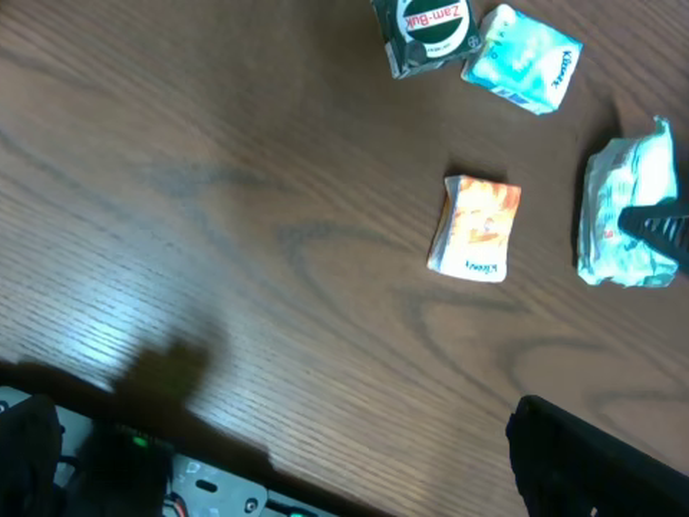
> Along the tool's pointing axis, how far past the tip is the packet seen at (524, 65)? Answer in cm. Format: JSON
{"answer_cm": 29.5}
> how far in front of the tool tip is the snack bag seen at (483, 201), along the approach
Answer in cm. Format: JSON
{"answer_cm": 25.0}
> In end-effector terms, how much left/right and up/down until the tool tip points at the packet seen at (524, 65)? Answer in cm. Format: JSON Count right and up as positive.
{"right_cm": 17.8, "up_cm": 5.1}
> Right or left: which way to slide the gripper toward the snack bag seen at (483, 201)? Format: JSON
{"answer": "right"}
